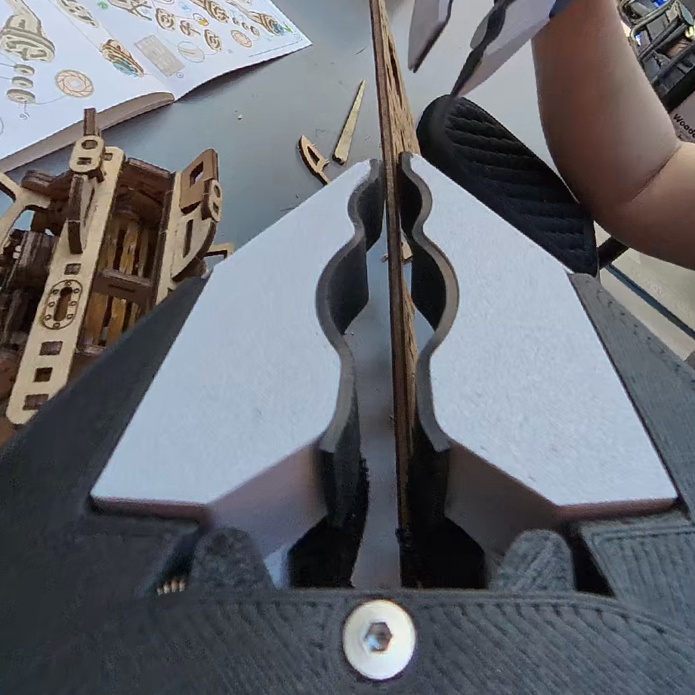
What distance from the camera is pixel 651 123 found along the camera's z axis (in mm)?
434

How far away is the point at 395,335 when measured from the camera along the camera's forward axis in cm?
14.3

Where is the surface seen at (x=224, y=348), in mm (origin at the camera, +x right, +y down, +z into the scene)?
(-16, -1, 87)

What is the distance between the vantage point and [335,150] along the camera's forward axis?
36.3 cm

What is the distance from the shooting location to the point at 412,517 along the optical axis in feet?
0.483

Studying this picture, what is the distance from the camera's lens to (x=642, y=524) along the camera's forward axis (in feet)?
0.215

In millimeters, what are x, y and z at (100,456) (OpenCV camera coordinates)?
(-27, 11, 76)

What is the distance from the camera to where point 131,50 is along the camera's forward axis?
0.297 metres

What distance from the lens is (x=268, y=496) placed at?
0.073m

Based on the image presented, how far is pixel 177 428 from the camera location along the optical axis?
7.8 cm

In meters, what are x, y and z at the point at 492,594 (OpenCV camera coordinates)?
(0.014, 0.021, 0.060)

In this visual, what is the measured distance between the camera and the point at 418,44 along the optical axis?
0.270m
